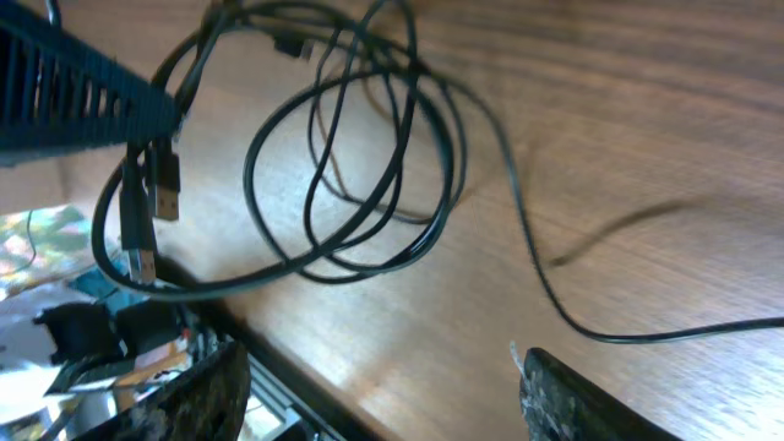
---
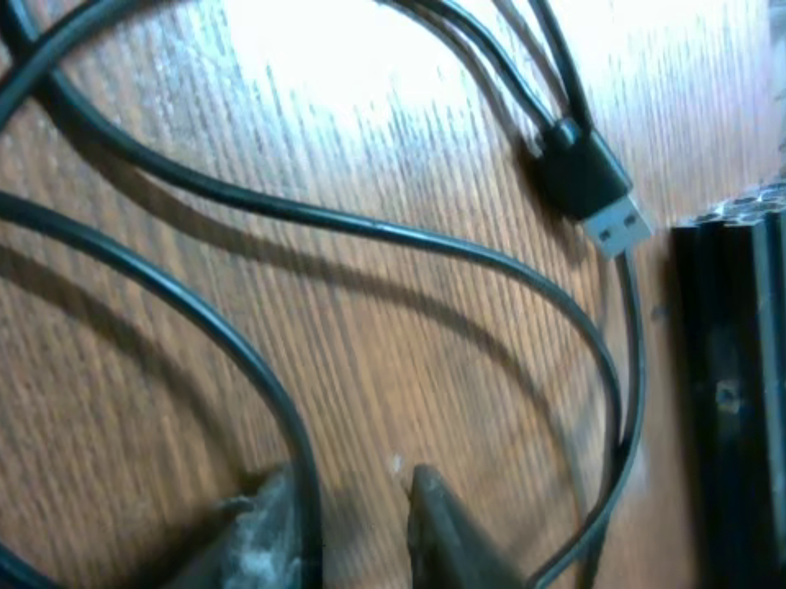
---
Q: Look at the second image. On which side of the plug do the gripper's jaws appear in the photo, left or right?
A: left
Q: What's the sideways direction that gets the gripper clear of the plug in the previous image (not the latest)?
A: right
